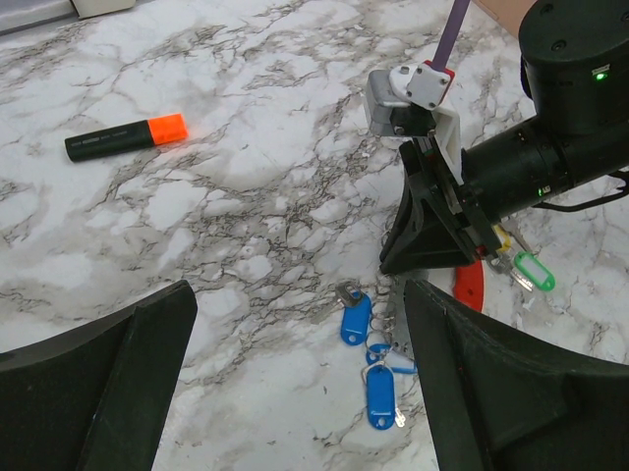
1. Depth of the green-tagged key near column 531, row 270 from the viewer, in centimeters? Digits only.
38.9
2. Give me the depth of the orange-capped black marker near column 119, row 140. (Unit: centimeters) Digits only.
35.0
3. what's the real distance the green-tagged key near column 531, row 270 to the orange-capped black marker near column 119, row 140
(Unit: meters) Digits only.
0.419
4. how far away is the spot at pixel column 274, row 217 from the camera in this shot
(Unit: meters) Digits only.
0.362
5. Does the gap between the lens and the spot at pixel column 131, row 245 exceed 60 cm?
No
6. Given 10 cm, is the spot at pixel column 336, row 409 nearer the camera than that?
No
